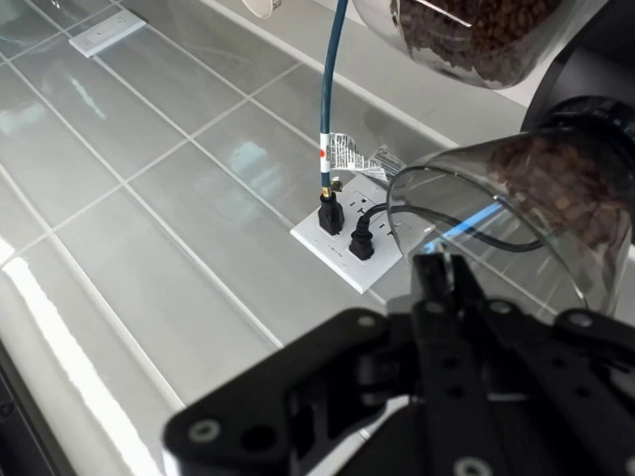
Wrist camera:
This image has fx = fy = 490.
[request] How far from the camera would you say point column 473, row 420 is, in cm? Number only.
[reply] 7.7
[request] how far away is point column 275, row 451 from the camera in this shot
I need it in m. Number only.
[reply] 0.087
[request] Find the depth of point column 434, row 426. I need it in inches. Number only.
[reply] 3.0
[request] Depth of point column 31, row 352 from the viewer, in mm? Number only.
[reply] 510
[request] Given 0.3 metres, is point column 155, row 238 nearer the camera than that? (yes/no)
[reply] No.
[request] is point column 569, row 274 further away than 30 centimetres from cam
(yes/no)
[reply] No.
